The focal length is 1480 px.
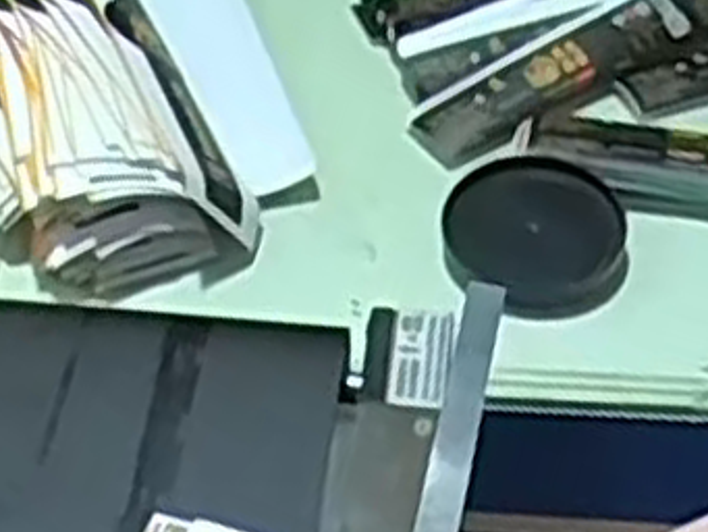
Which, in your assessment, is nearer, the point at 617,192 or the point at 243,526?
the point at 243,526

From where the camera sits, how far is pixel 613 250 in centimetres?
75.1

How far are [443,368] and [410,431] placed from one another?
0.031m

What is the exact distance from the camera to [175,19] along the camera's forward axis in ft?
2.807

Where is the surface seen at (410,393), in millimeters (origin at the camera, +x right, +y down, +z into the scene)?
(22, 51, 592)

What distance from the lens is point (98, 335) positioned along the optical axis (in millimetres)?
604

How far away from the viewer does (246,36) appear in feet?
2.730

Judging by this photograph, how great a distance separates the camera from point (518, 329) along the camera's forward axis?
2.382 ft

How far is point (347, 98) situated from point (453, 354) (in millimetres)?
277

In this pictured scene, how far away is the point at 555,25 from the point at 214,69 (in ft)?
0.637

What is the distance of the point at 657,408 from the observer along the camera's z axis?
2.278 ft

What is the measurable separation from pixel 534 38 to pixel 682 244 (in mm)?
150

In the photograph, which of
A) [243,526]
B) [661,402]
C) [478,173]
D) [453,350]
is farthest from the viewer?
[478,173]

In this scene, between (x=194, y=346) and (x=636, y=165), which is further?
(x=636, y=165)

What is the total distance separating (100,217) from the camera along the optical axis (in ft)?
2.354

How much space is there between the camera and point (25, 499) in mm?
544

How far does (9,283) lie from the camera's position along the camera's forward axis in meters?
0.756

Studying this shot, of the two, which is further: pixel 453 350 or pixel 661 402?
pixel 661 402

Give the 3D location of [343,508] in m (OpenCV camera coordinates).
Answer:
(-0.004, 0.089, 0.545)

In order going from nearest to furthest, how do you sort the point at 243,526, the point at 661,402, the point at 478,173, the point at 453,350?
1. the point at 243,526
2. the point at 453,350
3. the point at 661,402
4. the point at 478,173

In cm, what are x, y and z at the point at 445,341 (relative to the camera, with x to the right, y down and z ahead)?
(3.7, 3.0, 60.1)

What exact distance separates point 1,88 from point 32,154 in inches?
2.63

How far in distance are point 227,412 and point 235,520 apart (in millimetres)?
56
